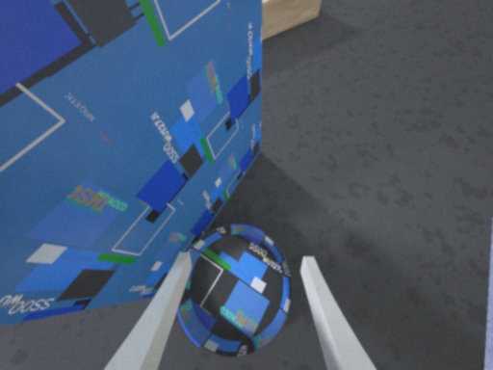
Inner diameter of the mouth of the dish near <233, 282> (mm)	75
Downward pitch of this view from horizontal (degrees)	64
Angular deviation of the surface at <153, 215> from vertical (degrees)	0
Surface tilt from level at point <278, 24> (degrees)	90
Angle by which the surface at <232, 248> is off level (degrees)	0
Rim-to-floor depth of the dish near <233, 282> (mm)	17
